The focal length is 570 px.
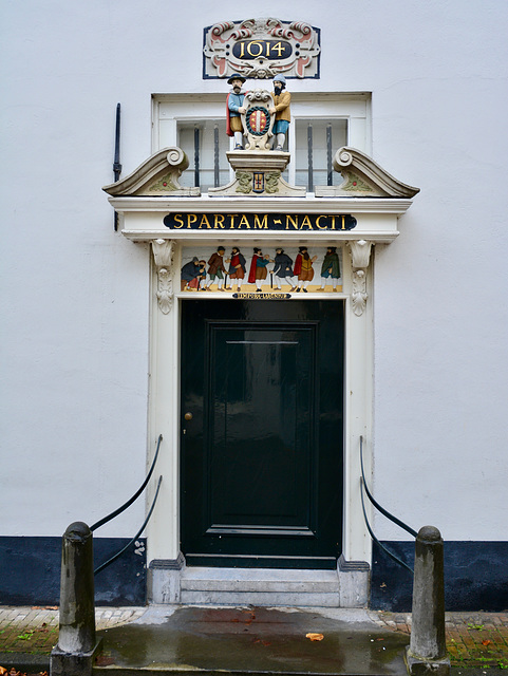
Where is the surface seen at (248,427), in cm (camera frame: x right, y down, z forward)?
(-5, 81, 516)

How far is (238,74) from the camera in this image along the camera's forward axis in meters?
4.92

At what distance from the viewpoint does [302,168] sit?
17.1ft

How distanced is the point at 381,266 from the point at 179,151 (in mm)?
1937

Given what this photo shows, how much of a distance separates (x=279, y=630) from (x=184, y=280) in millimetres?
2954

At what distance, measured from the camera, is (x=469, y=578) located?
4.80 m

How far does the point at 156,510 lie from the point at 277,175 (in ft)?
10.00

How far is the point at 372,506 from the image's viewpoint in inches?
191

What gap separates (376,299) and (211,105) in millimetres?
2271

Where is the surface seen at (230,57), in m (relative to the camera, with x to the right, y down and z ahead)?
(-0.20, -2.44, 4.97)

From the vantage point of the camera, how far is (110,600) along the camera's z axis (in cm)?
484

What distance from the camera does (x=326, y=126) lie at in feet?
17.0

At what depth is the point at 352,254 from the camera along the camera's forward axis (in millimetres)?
4805

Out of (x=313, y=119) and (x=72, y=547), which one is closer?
(x=72, y=547)

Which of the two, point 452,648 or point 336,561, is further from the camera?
point 336,561

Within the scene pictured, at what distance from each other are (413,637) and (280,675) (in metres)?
0.92

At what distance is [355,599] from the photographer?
4.84 m

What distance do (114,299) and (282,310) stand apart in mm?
1476

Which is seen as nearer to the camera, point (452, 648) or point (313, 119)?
point (452, 648)

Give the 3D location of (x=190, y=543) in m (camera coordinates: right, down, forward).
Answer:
(-0.57, 1.85, 5.16)

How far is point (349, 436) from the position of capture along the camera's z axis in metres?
4.95
